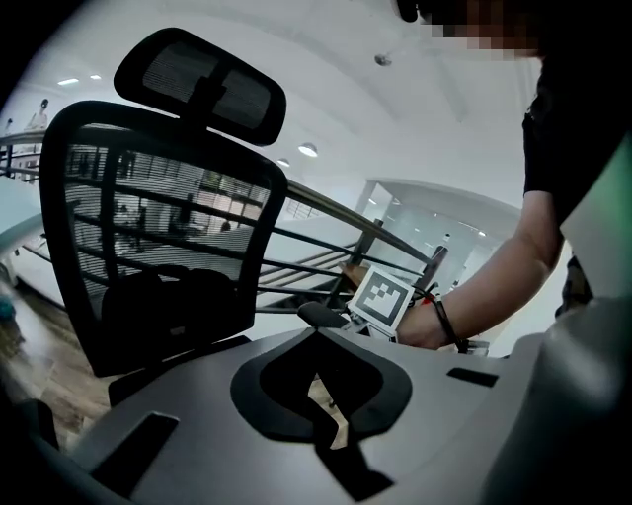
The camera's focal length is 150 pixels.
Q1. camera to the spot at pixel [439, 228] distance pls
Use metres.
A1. 3.14

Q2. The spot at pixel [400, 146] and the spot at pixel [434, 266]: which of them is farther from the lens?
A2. spot at pixel [400, 146]

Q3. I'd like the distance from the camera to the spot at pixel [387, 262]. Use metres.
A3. 1.26

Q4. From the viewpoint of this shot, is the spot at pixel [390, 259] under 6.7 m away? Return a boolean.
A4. true

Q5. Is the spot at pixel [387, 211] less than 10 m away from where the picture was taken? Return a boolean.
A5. true

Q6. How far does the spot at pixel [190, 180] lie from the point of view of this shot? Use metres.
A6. 0.24

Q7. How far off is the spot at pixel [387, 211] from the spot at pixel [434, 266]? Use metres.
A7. 3.19

